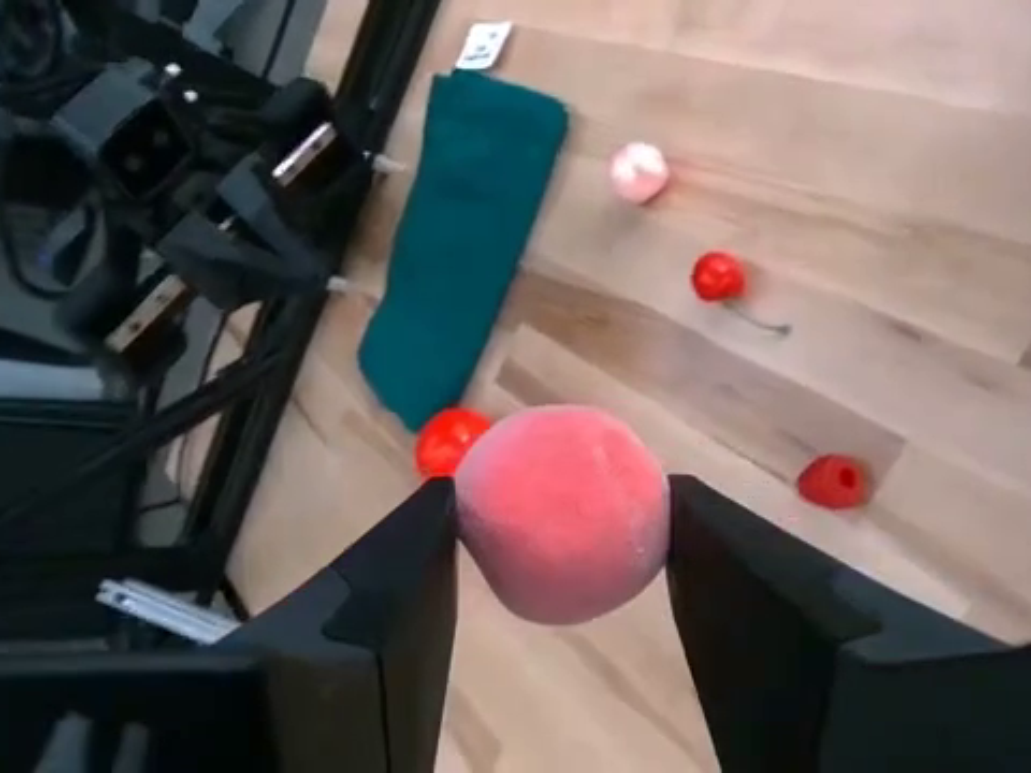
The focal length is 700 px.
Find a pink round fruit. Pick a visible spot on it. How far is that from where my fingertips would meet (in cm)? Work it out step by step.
Where the fingertips would meet: at (571, 506), depth ≈ 10.9 cm
Pink round fruit: at (559, 516), depth ≈ 9.3 cm
Ahead = object depth - fingertip depth = 9.3 - 10.9 = -1.6 cm
Right of the fingertips ≈ -0.3 cm
Down from the fingertips ≈ -0.1 cm
Straight-line distance = sqrt(ahead^2 + right^2 + down^2) = sqrt((-1.6)^2 + (-0.3)^2 + (-0.1)^2) = 1.6 cm
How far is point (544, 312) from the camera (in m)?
0.436
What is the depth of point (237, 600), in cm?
64.8
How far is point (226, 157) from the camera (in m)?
0.349
